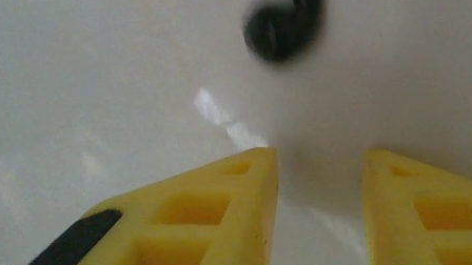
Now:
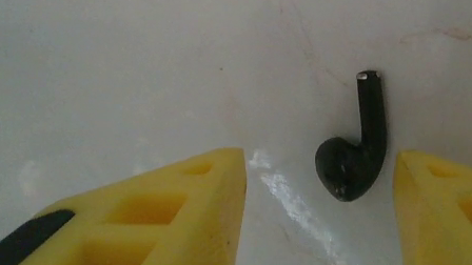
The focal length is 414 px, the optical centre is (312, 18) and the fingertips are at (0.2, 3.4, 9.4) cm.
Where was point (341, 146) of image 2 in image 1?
[272, 14]
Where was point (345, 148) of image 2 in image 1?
[275, 15]
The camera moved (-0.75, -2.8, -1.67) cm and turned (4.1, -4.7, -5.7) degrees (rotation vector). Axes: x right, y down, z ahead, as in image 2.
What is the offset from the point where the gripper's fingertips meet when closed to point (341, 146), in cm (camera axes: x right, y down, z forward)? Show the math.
Same point in image 1: (272, 14)
Lens distortion: small
Corrected for the turn = (272, 14) rotated by (-4.1, 4.7, 5.7) degrees = (305, 41)
Disparity in y = 41 − 146 = -105 px
Pixels from centre = 41 − 18 = 23 px
Depth = (focal length × move down − pixels from centre × move ahead) / disparity = (414 × (-2.8) − 23 × (-1.67)) / (-105) = (-1159.2 − (-38.41)) / (-105) = -1120.79 / (-105) = 10.7 cm
Right of the camera = (x − centre x) × depth / focal length = (341 − 312) × 10.7 / 414 = 0.7 cm
Down from the camera = (y − centre y) × depth / focal length = (146 − 18) × 10.7 / 414 = 3.3 cm
From the fingertips = (right, down, depth) − fingertips = (0.7, 3.3, 10.7) − (0.2, 3.4, 9.4) = (0.5, -0.1, 1.3) cm
Would closing now pinch that exact spot? maybe
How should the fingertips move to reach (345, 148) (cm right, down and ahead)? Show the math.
Same point in image 1: (275, 15)
Lens distortion: small
Corrected for the turn = (275, 15) rotated by (-4.1, 4.7, 5.7) degrees = (308, 43)
Disparity in y = 43 − 148 = -105 px
Pixels from centre = 43 − 18 = 25 px
Depth = (focal length × move down − pixels from centre × move ahead) / disparity = (414 × (-2.8) − 25 × (-1.67)) / (-105) = (-1159.2 − (-41.75)) / (-105) = -1117.45 / (-105) = 10.6 cm
Right of the camera = (x − centre x) × depth / focal length = (345 − 312) × 10.6 / 414 = 0.8 cm
Down from the camera = (y − centre y) × depth / focal length = (148 − 18) × 10.6 / 414 = 3.3 cm
From the fingertips = (right, down, depth) − fingertips = (0.8, 3.3, 10.6) − (0.2, 3.4, 9.4) = (0.6, -0.1, 1.2) cm
Would closing now pinch that exact spot? maybe
